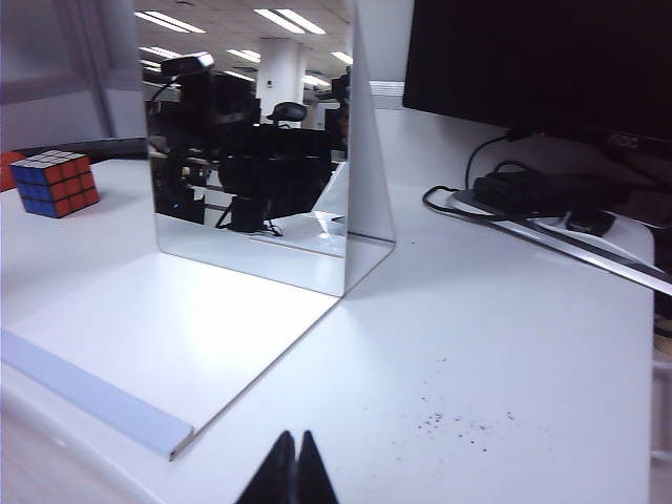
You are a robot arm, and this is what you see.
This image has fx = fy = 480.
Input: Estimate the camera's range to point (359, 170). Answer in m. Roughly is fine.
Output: 0.38 m.
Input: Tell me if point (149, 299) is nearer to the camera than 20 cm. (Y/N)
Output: N.
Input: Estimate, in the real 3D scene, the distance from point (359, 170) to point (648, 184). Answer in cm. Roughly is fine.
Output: 34 cm.
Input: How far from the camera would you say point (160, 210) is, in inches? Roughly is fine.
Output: 17 in.
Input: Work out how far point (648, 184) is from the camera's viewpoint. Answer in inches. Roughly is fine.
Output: 20 in.
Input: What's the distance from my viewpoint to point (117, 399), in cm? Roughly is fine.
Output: 27 cm.
